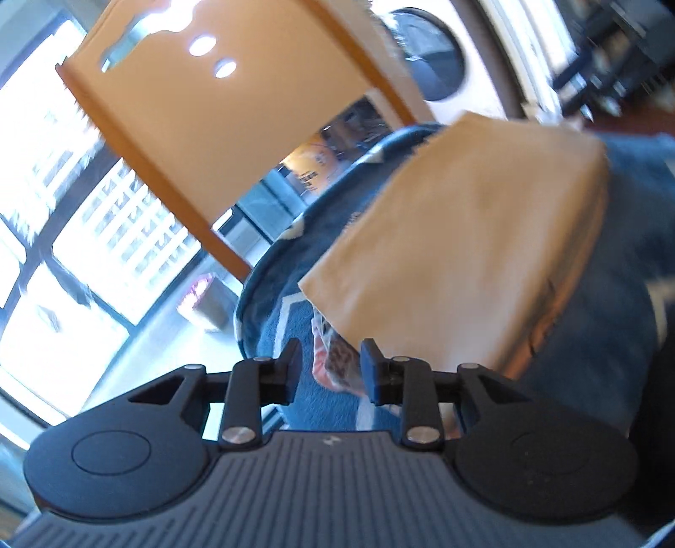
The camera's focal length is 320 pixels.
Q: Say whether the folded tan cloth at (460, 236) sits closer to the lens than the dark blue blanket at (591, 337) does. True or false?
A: false
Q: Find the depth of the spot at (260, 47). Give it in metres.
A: 0.353 m
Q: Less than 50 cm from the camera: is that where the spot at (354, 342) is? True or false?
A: true
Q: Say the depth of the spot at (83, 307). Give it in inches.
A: 66.1 in
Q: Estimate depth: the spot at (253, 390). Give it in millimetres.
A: 79 mm
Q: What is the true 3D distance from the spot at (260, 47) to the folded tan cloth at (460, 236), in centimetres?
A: 37.6 cm
